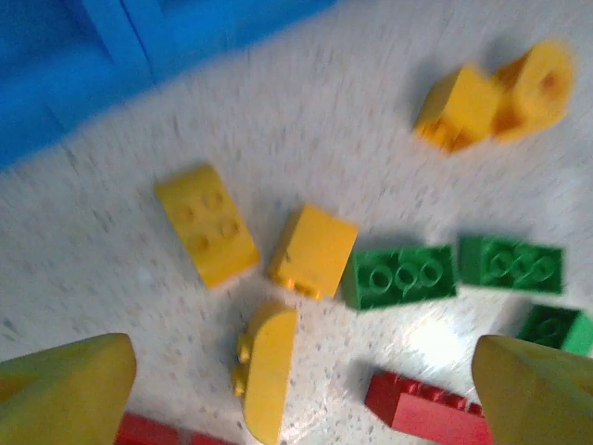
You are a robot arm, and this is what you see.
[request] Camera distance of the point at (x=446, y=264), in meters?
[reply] It's roughly 0.210 meters from the lens.
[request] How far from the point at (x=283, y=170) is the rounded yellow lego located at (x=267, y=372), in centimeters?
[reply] Roughly 11.0 centimeters.
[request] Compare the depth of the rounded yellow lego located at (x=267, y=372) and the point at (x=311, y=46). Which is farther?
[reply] Farther: the point at (x=311, y=46)
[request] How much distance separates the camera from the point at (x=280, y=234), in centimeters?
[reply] Looks like 20.8 centimeters.
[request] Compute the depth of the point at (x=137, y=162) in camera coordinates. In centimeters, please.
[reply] 19.3 centimeters, roughly.
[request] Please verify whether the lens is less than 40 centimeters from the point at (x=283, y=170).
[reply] Yes
